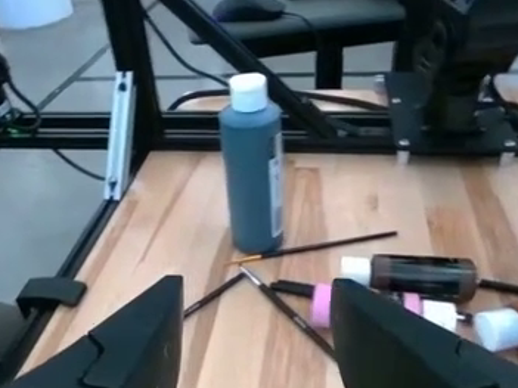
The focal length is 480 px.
[request] What's the actual width across the bottle at pixel x=250, y=118?
[reply] 4.6 cm
[request] From where this photo was taken, how far away is the bottle at pixel x=250, y=118?
[reply] 36.8 cm
